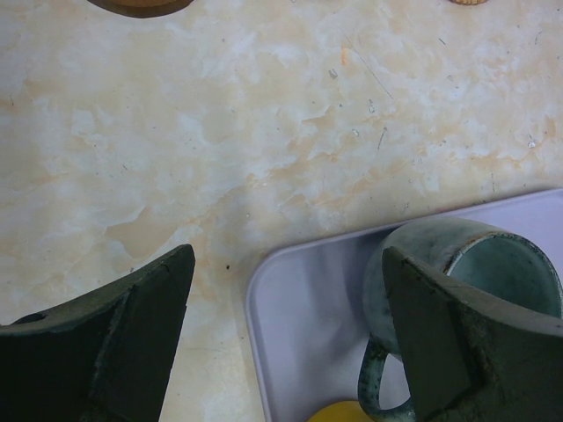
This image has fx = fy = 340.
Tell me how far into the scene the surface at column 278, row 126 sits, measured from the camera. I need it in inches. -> 10 inches or so.
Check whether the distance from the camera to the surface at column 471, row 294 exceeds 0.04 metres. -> Yes.
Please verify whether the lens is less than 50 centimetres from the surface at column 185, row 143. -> Yes.
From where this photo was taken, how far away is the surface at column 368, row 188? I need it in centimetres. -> That's 26 centimetres.
